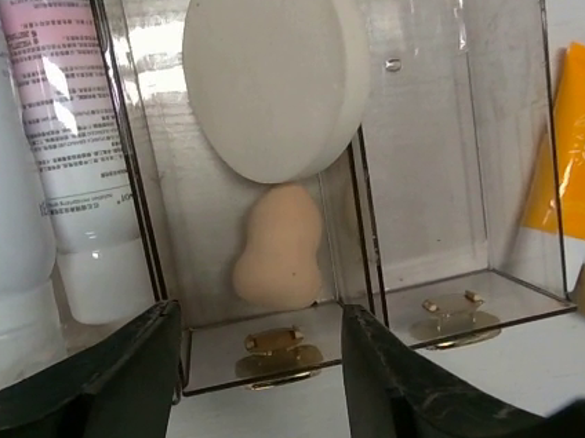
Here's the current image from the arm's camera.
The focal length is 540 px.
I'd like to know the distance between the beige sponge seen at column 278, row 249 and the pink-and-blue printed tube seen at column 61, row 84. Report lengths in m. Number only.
0.103
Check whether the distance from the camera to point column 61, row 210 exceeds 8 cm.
Yes
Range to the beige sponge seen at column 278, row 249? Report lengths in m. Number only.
0.227
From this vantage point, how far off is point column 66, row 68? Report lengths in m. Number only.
0.193
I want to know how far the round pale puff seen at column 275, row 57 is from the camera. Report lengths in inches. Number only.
7.7
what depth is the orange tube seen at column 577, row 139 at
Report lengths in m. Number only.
0.262
